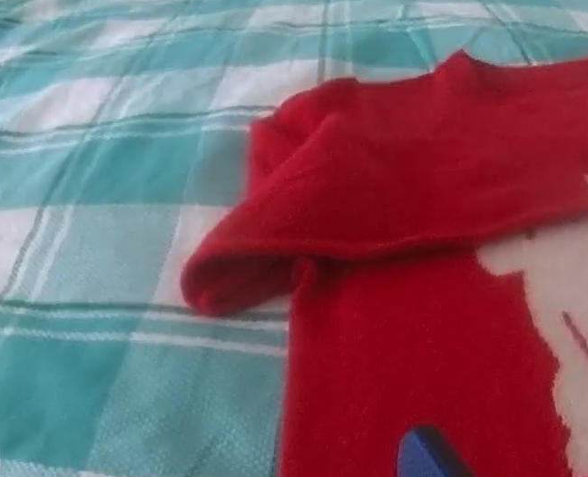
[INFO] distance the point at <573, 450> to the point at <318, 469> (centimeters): 10.3
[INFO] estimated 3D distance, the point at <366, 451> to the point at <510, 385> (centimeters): 6.8
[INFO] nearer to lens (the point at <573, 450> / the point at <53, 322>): point at <573, 450>
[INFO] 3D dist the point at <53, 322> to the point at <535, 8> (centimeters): 55.9
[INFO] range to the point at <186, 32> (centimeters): 52.8
